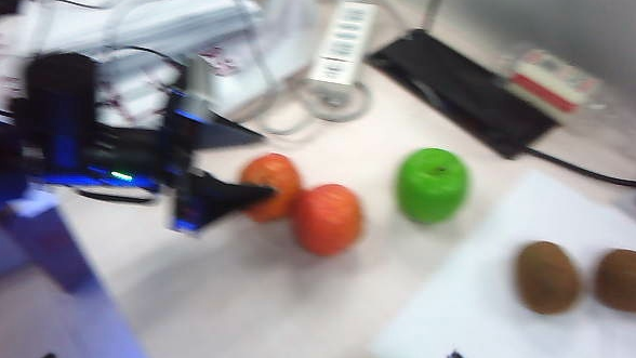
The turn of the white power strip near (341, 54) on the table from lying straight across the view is 76°.
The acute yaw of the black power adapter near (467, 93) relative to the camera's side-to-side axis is 51°.
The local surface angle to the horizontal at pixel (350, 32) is 3°.
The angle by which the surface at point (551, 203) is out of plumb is 89°.
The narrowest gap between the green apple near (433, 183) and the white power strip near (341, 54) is 15cm.
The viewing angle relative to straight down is 37°.
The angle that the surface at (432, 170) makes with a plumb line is 84°.
